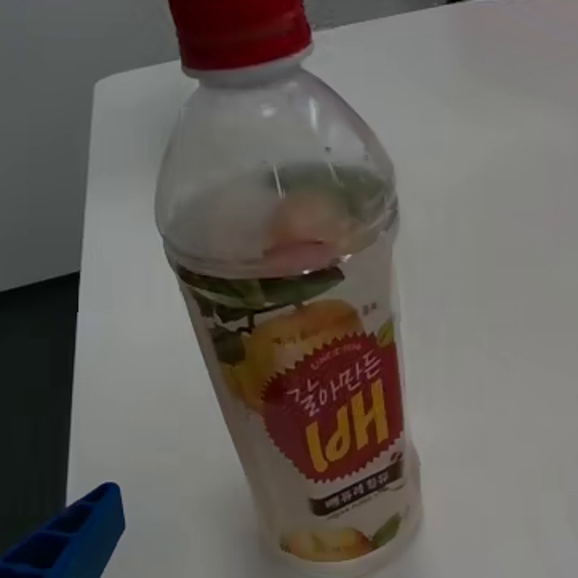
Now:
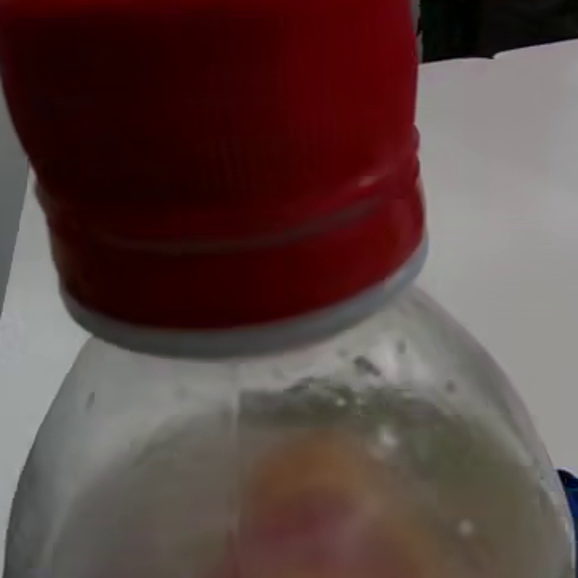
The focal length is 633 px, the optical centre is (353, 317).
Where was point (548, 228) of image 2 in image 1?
[526, 140]
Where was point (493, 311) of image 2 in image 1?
[471, 202]
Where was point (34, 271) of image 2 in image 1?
[106, 190]
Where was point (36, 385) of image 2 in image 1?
[117, 265]
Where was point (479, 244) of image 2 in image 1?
[466, 154]
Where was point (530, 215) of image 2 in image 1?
[513, 131]
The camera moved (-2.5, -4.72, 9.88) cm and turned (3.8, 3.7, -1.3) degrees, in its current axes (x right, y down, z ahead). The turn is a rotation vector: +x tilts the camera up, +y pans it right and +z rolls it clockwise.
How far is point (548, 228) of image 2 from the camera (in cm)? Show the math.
In image 1: (526, 140)
Lens distortion: small
Without the rotation = (526, 140) rotated by (-3.8, -3.7, 1.3) degrees = (484, 190)
Shift in x = 484 - 548 = -64 px
Pixels from centre = 484 - 353 = 131 px
Depth = (focal length * move right - pixels from centre * move ahead) / shift = (633 * (-2.5) - 131 * 9.88) / (-64) = (-1582.5 - 1294.28) / (-64) = -2876.78 / (-64) = 44.9 cm
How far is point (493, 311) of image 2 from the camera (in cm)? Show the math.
In image 1: (471, 202)
Lens distortion: small
Without the rotation = (471, 202) rotated by (-3.8, -3.7, 1.3) degrees = (430, 248)
Shift in x = 430 - 493 = -63 px
Pixels from centre = 430 - 353 = 77 px
Depth = (focal length * move right - pixels from centre * move ahead) / shift = (633 * (-2.5) - 77 * 9.88) / (-63) = (-1582.5 - 760.76) / (-63) = -2343.26 / (-63) = 37.2 cm
